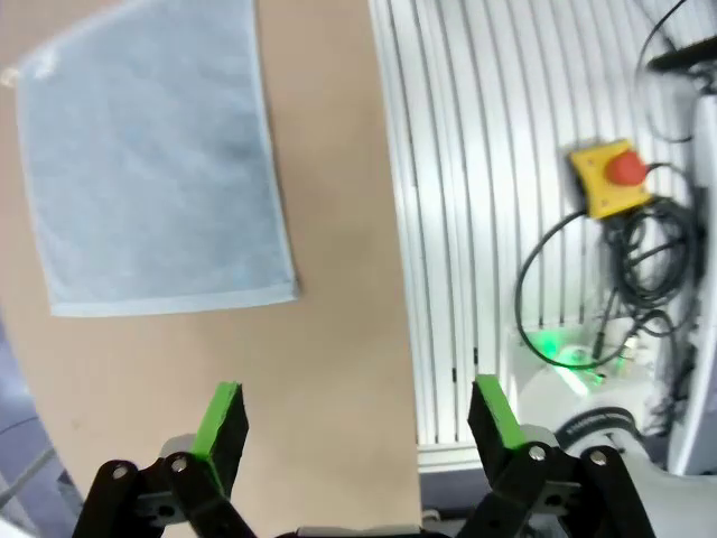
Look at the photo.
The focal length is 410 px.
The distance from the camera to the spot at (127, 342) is 417 millimetres.
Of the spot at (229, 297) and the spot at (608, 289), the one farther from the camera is the spot at (608, 289).
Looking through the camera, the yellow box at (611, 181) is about 368 millimetres away.
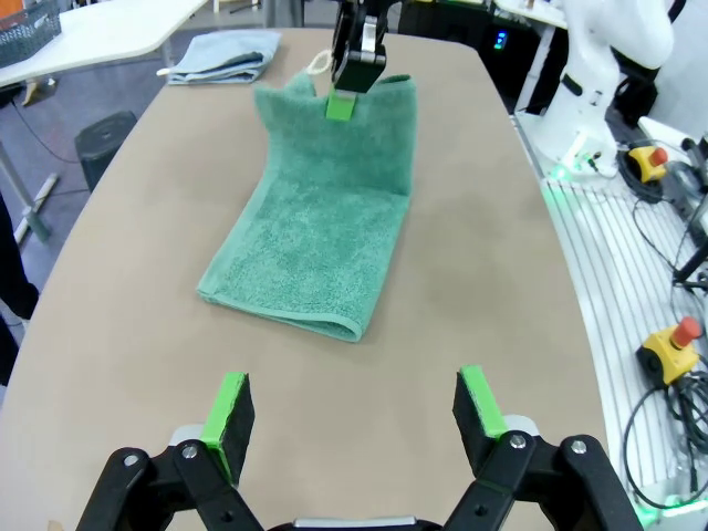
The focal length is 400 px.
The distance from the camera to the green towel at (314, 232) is 420 millimetres.
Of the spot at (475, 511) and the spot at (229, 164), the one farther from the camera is the spot at (229, 164).
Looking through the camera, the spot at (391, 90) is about 347 millimetres away.
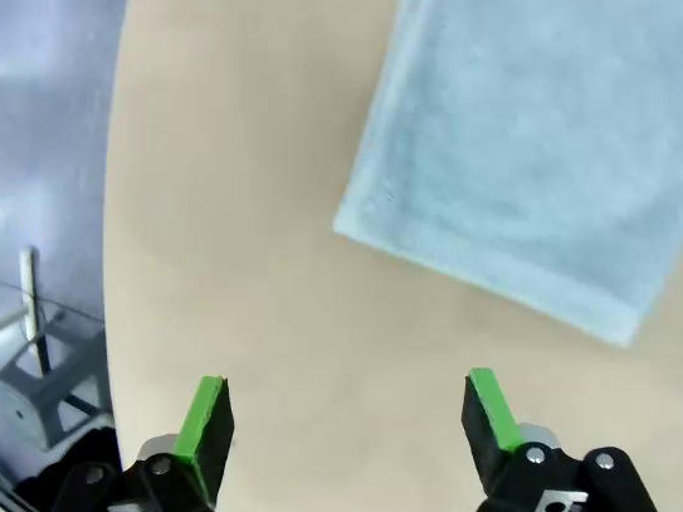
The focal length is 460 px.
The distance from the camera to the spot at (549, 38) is 177 millimetres.
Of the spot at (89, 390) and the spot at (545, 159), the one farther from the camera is the spot at (89, 390).
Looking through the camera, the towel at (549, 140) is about 193 millimetres away.
